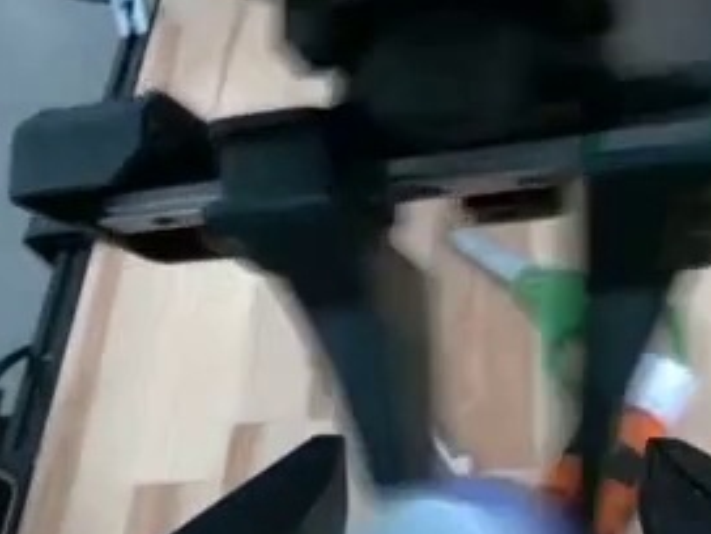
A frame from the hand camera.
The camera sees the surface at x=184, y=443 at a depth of 381 mm.
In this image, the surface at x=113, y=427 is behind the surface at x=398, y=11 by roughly 258 mm.
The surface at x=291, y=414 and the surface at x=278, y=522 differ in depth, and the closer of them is the surface at x=278, y=522.
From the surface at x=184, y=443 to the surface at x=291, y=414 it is 51 mm.
